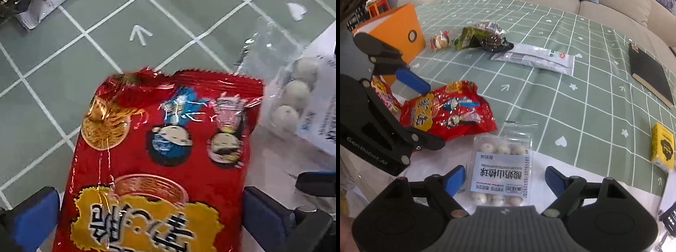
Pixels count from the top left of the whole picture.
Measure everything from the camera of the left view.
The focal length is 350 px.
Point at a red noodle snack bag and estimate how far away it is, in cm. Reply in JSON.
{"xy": [160, 172], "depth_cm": 13.9}
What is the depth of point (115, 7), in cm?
21.7
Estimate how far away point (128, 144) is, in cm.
14.4
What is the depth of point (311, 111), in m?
0.17
